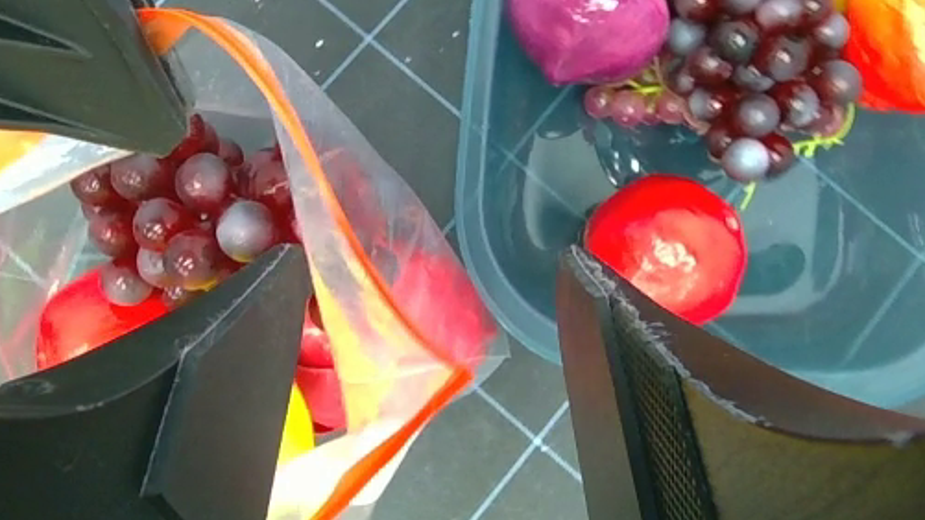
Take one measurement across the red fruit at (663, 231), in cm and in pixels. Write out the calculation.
Physical size ≈ 7.0 cm
Edge pixels: (613, 195), (738, 287)
Apparent size = sqrt((738 - 613)^2 + (287 - 195)^2) = 155 px
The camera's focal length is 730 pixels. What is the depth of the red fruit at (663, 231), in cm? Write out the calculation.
Distance from the camera = focal length * physical size / apparent size = 730 * 7.0 / 155 = 33.0 cm
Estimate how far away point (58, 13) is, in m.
0.139
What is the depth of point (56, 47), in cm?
14.3
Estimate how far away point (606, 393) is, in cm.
10.3
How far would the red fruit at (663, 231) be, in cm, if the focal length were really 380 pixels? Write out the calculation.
Distance from the camera = focal length * physical size / apparent size = 380 * 7.0 / 155 = 17.2 cm
